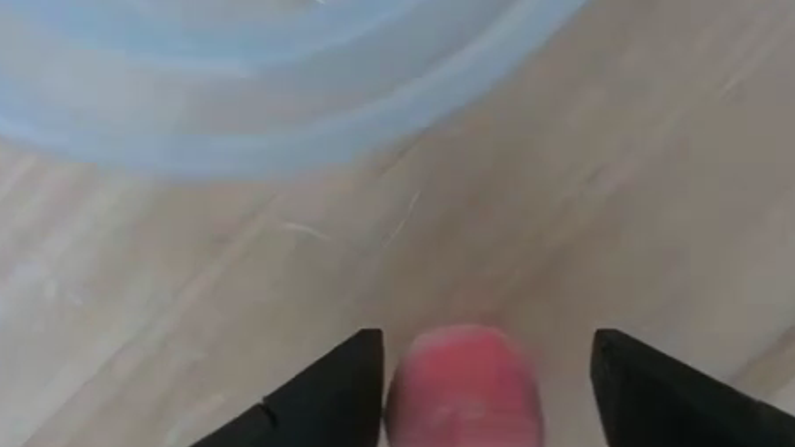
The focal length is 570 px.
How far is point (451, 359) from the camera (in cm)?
9.8
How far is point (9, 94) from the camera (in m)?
0.107
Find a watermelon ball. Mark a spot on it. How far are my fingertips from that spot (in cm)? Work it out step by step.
Where the fingertips would meet: pixel (493, 360), depth ≈ 11.0 cm
Watermelon ball: pixel (461, 410), depth ≈ 9.4 cm
Forward = object depth - fingertip depth = 9.4 - 11.0 = -1.6 cm
Right of the fingertips ≈ -0.7 cm
Down from the fingertips ≈ 0.6 cm
Total distance = sqrt(forward^2 + right^2 + down^2) = sqrt((-1.6)^2 + (-0.7)^2 + 0.6^2) = 1.8 cm
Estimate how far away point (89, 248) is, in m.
0.112
